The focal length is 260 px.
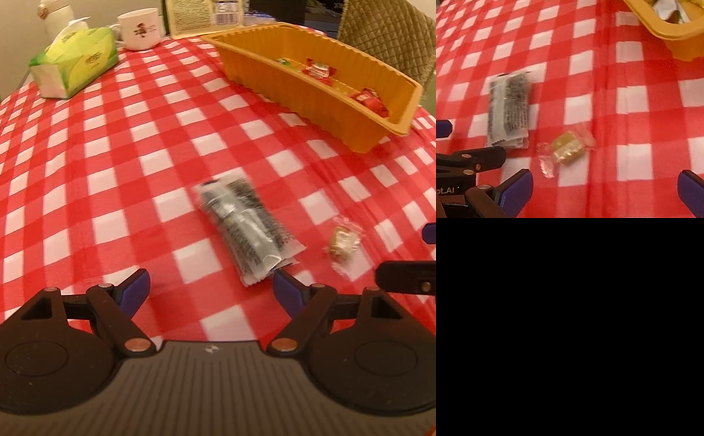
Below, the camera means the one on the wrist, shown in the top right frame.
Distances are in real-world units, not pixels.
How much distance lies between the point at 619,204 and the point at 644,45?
0.152 metres

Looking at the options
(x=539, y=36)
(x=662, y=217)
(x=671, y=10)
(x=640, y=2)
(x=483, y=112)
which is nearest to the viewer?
(x=662, y=217)

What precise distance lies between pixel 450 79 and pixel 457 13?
230mm

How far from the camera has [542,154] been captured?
0.686 feet

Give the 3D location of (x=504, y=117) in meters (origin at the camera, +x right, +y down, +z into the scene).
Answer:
(-0.059, 0.008, 0.229)

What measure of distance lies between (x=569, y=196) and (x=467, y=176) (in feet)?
0.256

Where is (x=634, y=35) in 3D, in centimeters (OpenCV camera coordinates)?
(6.5, -7.5, 25.3)

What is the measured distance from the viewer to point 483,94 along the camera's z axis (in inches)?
11.61

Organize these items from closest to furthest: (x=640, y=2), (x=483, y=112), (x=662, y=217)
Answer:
(x=662, y=217)
(x=640, y=2)
(x=483, y=112)

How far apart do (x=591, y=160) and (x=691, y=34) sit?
0.117 meters

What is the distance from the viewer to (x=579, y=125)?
0.721 feet

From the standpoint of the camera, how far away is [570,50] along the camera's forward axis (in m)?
0.278

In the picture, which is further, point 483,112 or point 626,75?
point 483,112

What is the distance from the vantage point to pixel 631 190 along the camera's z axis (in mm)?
172

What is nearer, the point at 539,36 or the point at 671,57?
the point at 671,57

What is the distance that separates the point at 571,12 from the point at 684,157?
23.3cm

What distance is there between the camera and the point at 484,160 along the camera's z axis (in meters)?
0.196

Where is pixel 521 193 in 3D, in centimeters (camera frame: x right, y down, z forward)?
(-2.4, 3.9, 11.7)

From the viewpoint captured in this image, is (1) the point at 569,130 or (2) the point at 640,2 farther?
(1) the point at 569,130

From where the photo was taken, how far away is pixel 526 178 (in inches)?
4.92

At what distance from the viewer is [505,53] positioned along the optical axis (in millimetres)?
324

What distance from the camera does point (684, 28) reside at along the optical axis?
0.152m

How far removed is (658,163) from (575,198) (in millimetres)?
66
